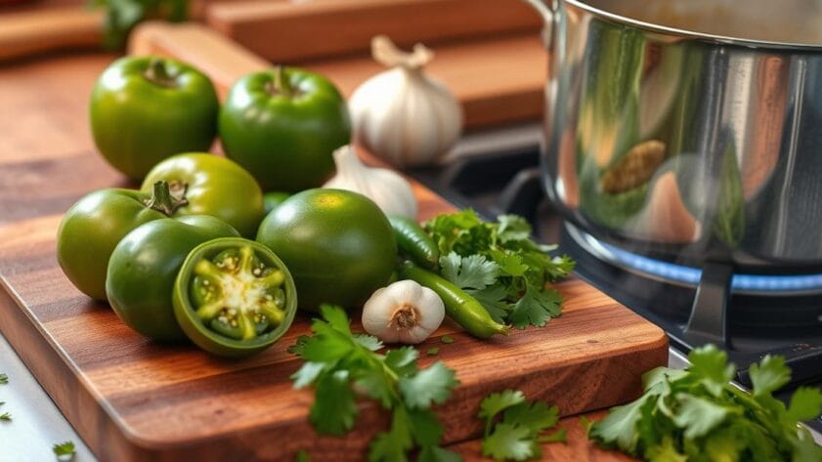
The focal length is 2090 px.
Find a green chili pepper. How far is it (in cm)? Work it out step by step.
Pixel: (455, 302)
Opposite edges: (404, 262), (505, 334)
Span in the image = √((505 − 404)² + (334 − 262)²) = 124 px
Physical span ≈ 6.0 cm
Distance from the camera = focal length × physical span ÷ span in the image = 2090 × 6.0 ÷ 124 = 101.1 cm
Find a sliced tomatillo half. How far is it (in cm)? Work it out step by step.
Pixel: (235, 297)
Opposite edges: (177, 279), (294, 316)
Span in the image = √((294 − 177)² + (316 − 279)²) = 123 px
Physical span ≈ 5.6 cm
Distance from the camera = focal length × physical span ÷ span in the image = 2090 × 5.6 ÷ 123 = 95.2 cm
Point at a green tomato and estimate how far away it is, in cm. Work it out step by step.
Pixel: (331, 246)
Opposite edges: (272, 213), (388, 278)
Span in the image = √((388 − 272)² + (278 − 213)²) = 133 px
Physical span ≈ 6.4 cm
Distance from the camera = focal length × physical span ÷ span in the image = 2090 × 6.4 ÷ 133 = 100.6 cm
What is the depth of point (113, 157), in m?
1.20
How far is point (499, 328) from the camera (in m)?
0.99
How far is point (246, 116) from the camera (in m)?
1.17
